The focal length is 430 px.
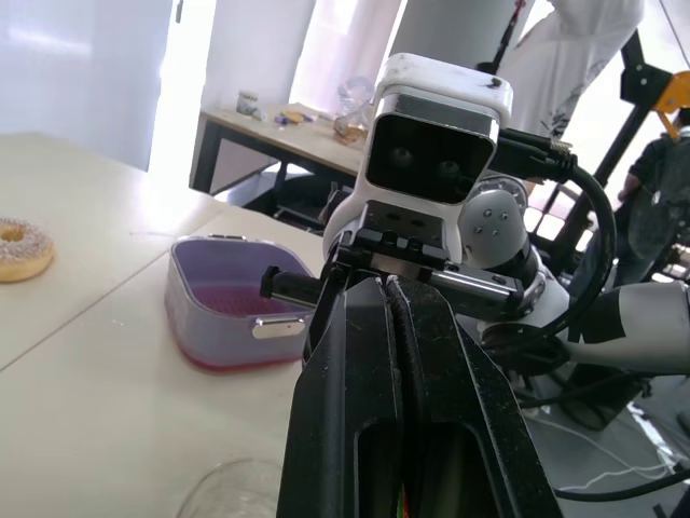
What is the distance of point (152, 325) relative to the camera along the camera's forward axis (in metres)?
0.429

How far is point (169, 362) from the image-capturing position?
15.51 inches

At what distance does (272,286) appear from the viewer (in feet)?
0.634

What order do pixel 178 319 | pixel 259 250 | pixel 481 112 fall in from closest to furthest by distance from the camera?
pixel 481 112
pixel 178 319
pixel 259 250

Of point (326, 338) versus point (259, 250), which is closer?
point (326, 338)

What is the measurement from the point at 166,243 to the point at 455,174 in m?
0.512

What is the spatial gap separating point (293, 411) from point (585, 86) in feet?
3.716

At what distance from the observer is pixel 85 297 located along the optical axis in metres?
0.432

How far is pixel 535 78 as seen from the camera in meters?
0.964

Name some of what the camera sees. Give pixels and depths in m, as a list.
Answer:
- donut (21, 247): 0.420 m

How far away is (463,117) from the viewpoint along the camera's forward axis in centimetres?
13.3

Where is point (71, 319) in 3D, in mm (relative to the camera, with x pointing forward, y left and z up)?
(400, 260, -56)

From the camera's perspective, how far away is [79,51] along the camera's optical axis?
926 millimetres

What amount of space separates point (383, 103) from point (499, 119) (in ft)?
0.125

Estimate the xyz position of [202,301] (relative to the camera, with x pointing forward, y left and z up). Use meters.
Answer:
(0.466, 0.157, -0.045)

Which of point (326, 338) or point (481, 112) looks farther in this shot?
point (481, 112)

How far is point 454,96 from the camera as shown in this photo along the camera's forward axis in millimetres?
135

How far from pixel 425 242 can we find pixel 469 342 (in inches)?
3.61
